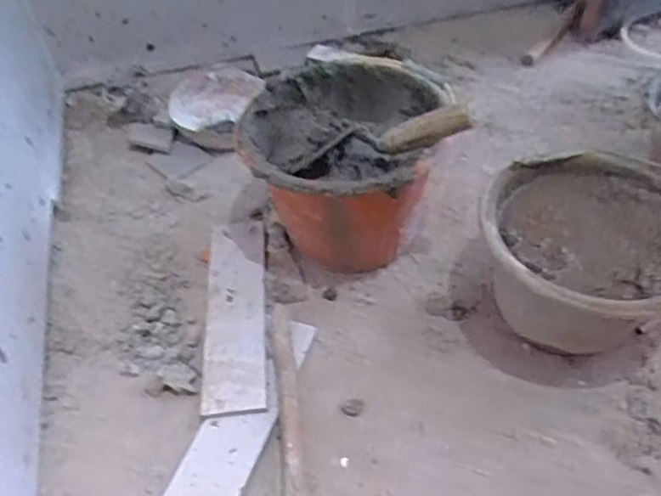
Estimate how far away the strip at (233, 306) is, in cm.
84.9
